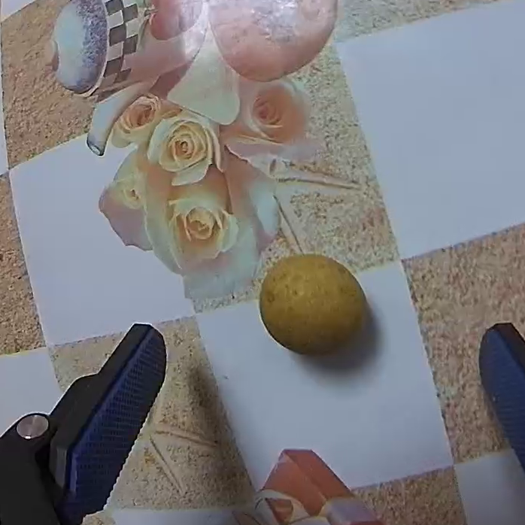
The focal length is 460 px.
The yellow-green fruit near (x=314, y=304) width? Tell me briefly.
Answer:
roughly 1 in
